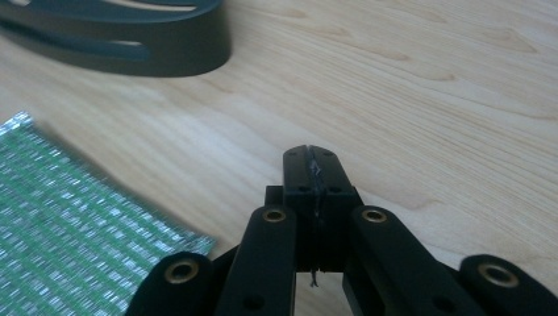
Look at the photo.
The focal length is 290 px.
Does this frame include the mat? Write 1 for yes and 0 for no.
1
